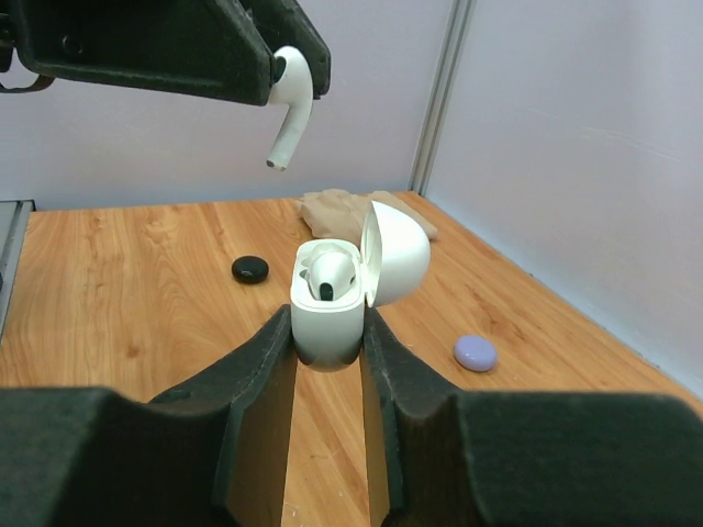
Operator: depth from camera for the spot at column 204, row 113
I need it in inches.
Robot: 27.6 inches.
Operator: How far away from the viewer does the spot at column 400, row 495 sit in inches?
Robot: 2.4 inches.
Operator: Taking the spot at column 203, row 489 as the reference, how far behind it is the spot at column 261, row 471 in depth in inches?
Robot: 1.0 inches.
Operator: Tell me how far it is between the spot at column 203, row 489 and the spot at column 204, row 113. I need it in inches.
Robot: 28.9 inches.
Operator: Give me the depth of the spot at column 642, row 368. I need it in inches.
Robot: 21.3 inches.
Operator: need distance the spot at column 34, row 146 to the spot at column 261, row 471
I need it in inches.
Robot: 28.6 inches.
Operator: Find the distance between the spot at column 299, row 186 and the camera. I need it in inches.
Robot: 33.4 inches.
Operator: Find the distance between the spot at column 34, row 146 and the camera. I need it in inches.
Robot: 24.4 inches.
